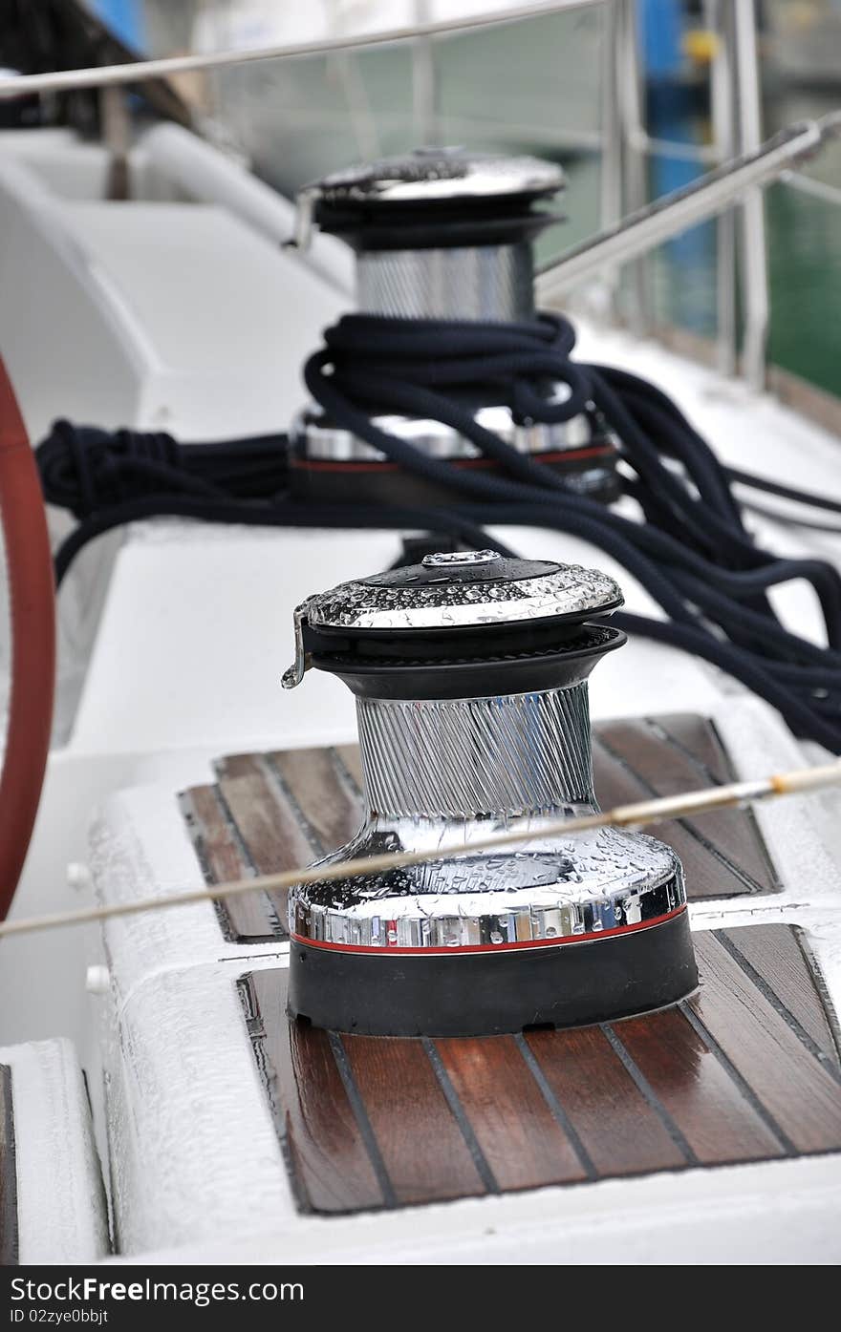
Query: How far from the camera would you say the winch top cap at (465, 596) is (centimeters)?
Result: 117
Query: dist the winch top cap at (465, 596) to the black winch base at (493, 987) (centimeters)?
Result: 17
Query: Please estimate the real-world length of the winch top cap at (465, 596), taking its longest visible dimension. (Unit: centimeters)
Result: 14
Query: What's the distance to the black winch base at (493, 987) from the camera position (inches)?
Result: 46
